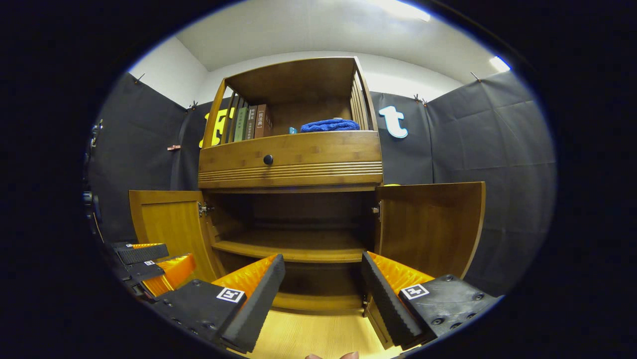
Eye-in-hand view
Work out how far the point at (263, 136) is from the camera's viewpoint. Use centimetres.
66.2
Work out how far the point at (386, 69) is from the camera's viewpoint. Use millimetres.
1159
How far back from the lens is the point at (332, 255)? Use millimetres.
423
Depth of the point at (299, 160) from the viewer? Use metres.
0.398
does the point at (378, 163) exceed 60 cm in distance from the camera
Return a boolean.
false
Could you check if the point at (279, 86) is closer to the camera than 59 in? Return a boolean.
true
